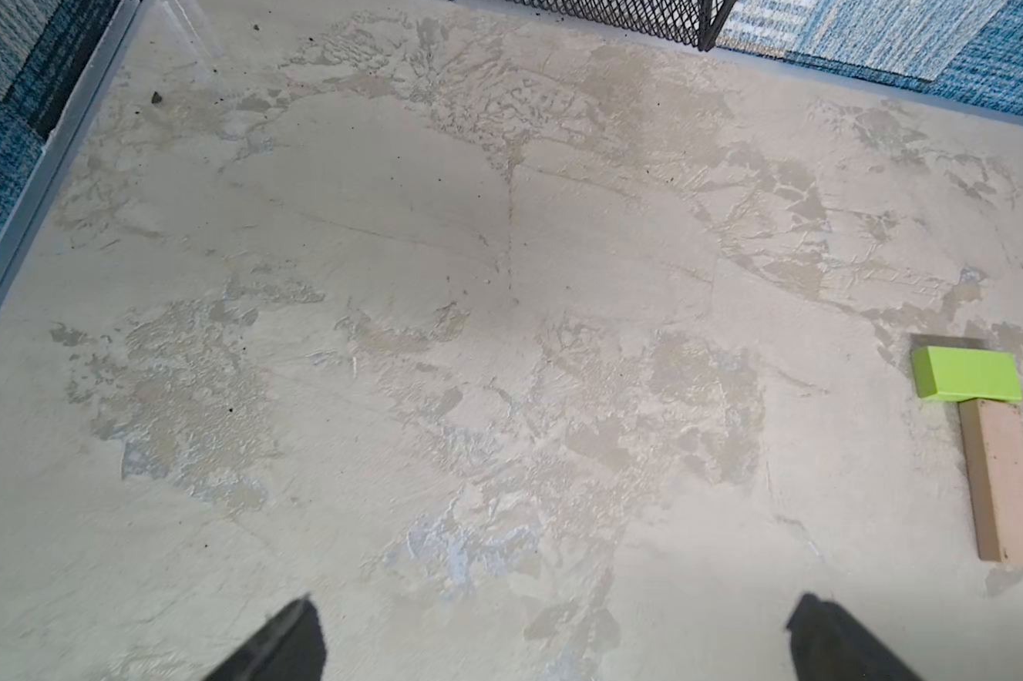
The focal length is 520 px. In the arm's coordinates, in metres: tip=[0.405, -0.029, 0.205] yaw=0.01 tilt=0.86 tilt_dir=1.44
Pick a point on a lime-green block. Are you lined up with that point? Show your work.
Lime-green block: pixel (956, 374)
Spot straight below the gripper: (522, 585)
Error right in the image ≈ 0.264 m
Error up in the image ≈ 0.111 m
Image right, in the arm's axes = (cos(yaw), sin(yaw)) = (cos(0.01), sin(0.01)) = (1.000, 0.010)
Image up, in the arm's axes = (-sin(yaw), cos(yaw)) = (-0.010, 1.000)
Move = error right · image right + error up · image up = 0.264 · (1.000, 0.010) + 0.111 · (-0.010, 1.000) = (0.263, 0.114) m
New position = tip + move = (0.405, -0.029) + (0.263, 0.114) = (0.668, 0.085) m
Distance to move = √(0.263² + 0.114²) = 0.287 m
Lined up (within 0.02 m)? 0.287 ≥ 0.02, so no
